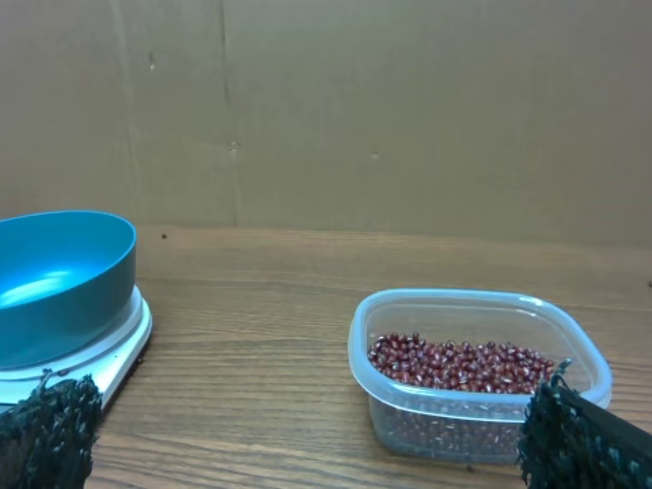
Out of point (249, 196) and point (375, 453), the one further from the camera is point (249, 196).
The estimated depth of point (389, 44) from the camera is 20.7 inches.
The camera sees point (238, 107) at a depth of 22.5 inches.
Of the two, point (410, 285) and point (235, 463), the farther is point (410, 285).
